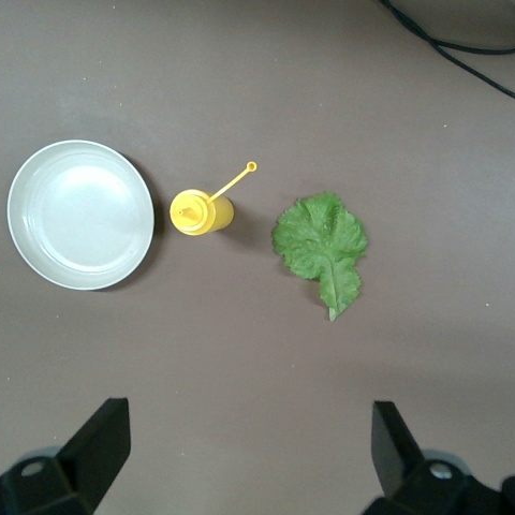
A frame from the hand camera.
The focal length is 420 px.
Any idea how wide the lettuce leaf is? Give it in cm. 14.3 centimeters
